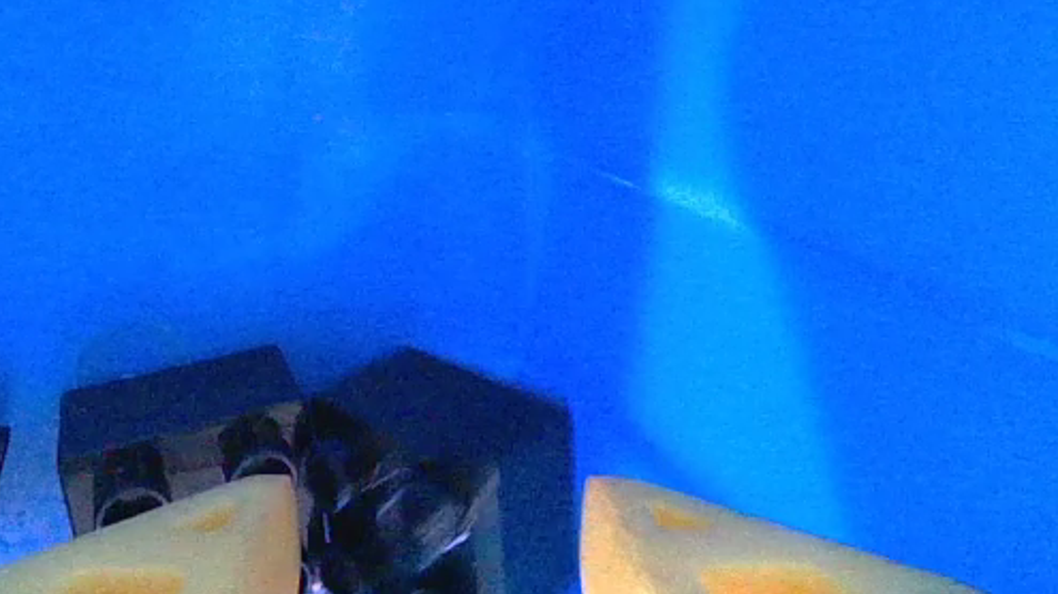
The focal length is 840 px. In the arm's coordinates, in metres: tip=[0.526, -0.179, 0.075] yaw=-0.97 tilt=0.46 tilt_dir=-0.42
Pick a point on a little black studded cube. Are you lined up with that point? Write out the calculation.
Little black studded cube: at (477, 436)
Where the gripper would land: (398, 467)
Error right in the picture ≈ 0.011 m
Error up in the picture ≈ 0.002 m
Picture right, in the arm's axes = (cos(yaw), sin(yaw)) = (cos(-0.97), sin(-0.97)) = (0.565, -0.825)
Picture up, in the arm's axes = (-sin(yaw), cos(yaw)) = (0.825, 0.565)
Move = error right × picture right + error up × picture up = 0.011 × (0.565, -0.825) + 0.002 × (0.825, 0.565) = (0.008, -0.008) m
Goal = tip + move = (0.526, -0.179) + (0.008, -0.008) = (0.534, -0.187) m
Distance to move = √(0.008² + (-0.008)²) = 0.011 m
Lined up (within 0.02 m)? 0.011 < 0.02, so yes
